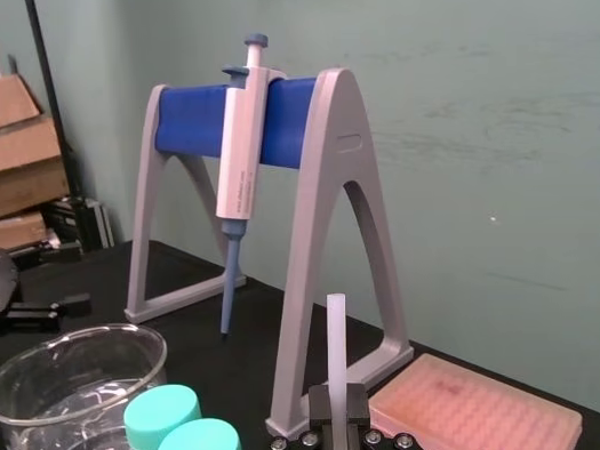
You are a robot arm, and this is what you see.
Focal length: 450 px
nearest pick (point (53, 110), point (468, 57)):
Point (468, 57)
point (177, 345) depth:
492 mm
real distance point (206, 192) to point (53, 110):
693 mm
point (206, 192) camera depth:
585 mm
